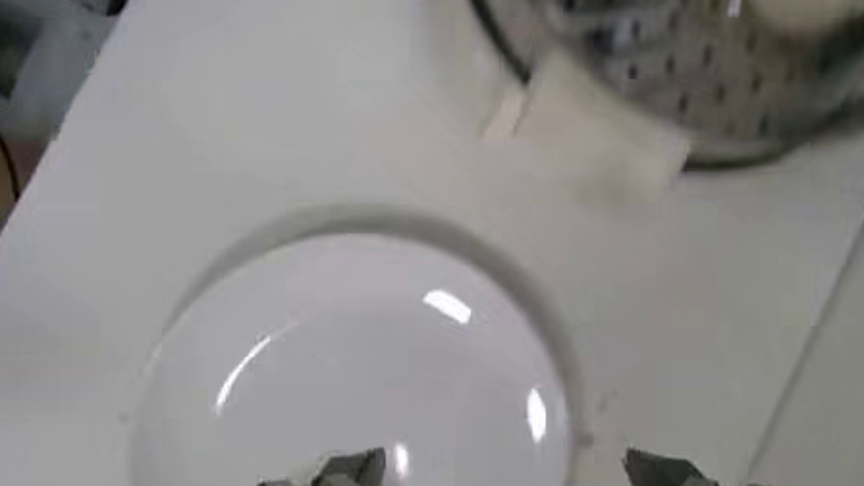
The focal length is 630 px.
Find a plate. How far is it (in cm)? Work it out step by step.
Location: (346, 400)
Endpoints: (134, 474), (543, 341)
Apparent size = sqrt((543 - 134)^2 + (474 - 341)^2) = 430 px
Actual size: about 29.8 cm
Depth = focal length * actual size / apparent size = 630 * 29.8 / 430 = 43.7 cm
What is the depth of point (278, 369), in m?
0.452
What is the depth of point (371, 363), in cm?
46.6
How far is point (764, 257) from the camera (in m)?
0.533
